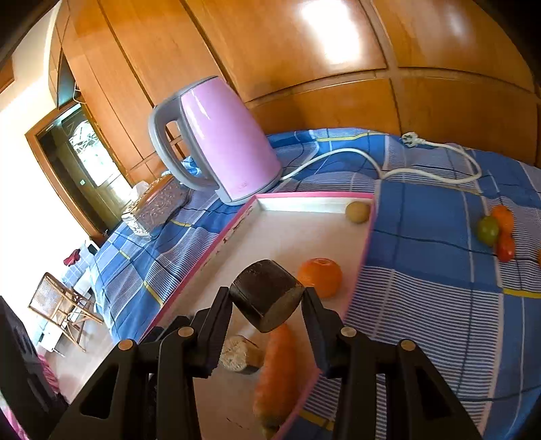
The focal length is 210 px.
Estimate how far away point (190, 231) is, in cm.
41.3
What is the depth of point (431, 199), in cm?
20.7
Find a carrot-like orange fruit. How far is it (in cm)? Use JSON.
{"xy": [277, 369], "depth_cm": 13.1}
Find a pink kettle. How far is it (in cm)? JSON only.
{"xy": [222, 141], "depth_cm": 32.0}
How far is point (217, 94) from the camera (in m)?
0.281
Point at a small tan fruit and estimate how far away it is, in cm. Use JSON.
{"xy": [357, 212], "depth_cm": 22.9}
